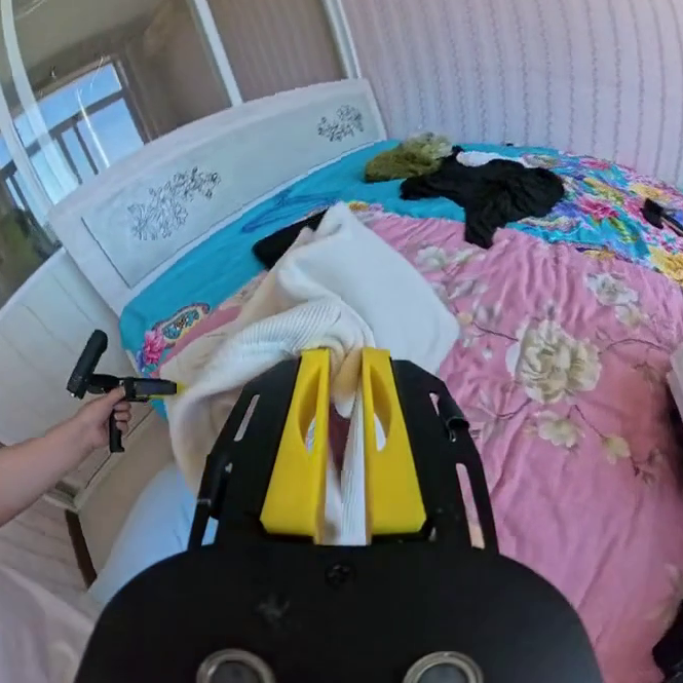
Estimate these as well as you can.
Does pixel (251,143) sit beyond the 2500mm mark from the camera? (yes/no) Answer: No
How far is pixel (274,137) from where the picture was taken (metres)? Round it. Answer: 1.14
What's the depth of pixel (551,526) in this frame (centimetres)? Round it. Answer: 24
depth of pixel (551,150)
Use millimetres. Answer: 1046
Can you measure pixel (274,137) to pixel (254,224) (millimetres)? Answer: 474
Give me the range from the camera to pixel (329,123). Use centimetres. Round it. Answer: 131
